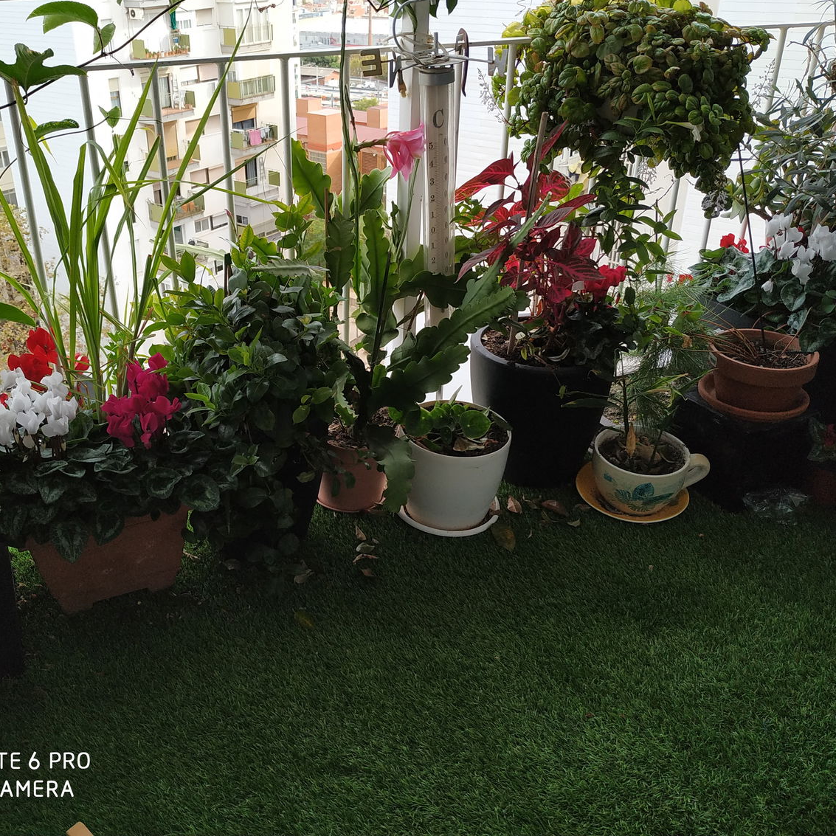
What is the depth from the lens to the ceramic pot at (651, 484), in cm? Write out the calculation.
Edges: (591, 470), (709, 470)
Actual size across the view ≈ 25.1 cm
Size in pixels = 709 - 591 = 118 px
Focal length ≈ 820 px
Distance from the camera = focal length × actual size / size in pixels = 820 × 25.1 / 118 = 174.4 cm
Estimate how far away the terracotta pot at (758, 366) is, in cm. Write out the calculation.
Edges: (712, 370), (816, 370)
Actual size across the view ≈ 22.1 cm
Size in pixels = 816 - 712 = 104 px
Distance from the camera = focal length × actual size / size in pixels = 820 × 22.1 / 104 = 174.2 cm
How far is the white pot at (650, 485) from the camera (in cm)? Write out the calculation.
Edges: (592, 470), (709, 470)
Actual size across the view ≈ 25.0 cm
Size in pixels = 709 - 592 = 117 px
Distance from the camera = focal length × actual size / size in pixels = 820 × 25.0 / 117 = 175.2 cm
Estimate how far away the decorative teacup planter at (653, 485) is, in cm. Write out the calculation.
Edges: (591, 468), (709, 468)
Actual size across the view ≈ 25.2 cm
Size in pixels = 709 - 591 = 118 px
Distance from the camera = focal length × actual size / size in pixels = 820 × 25.2 / 118 = 175.1 cm
